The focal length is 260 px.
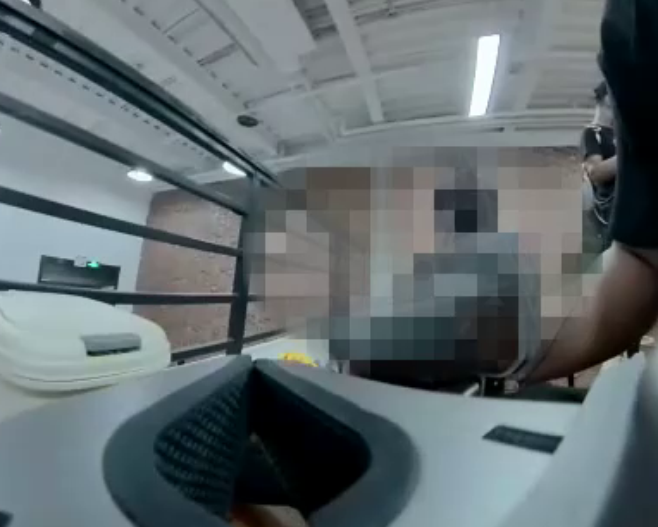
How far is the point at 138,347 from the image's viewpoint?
243 mm

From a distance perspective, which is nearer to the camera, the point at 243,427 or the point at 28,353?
the point at 243,427

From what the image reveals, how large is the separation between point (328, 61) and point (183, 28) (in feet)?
6.970

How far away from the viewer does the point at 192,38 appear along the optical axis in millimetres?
2370

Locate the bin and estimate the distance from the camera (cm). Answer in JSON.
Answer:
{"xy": [68, 348], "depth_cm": 16.7}

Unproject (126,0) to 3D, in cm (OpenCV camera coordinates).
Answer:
(-215.3, -311.9, 148.5)

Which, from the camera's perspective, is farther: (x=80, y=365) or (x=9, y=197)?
(x=9, y=197)

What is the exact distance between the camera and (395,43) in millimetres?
2974

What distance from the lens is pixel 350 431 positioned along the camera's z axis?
0.066m

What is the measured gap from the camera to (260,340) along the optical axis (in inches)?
55.39

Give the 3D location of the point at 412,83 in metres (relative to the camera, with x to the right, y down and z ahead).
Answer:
(1.532, -2.853, 3.770)

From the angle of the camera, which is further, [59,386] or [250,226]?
[250,226]

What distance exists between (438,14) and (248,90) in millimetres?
3089

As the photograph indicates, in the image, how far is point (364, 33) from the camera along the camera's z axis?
2793 mm

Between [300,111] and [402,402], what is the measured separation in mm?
5085

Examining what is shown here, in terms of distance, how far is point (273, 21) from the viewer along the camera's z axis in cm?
211.2

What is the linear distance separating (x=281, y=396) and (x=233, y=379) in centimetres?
1.9

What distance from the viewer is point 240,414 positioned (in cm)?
9.6
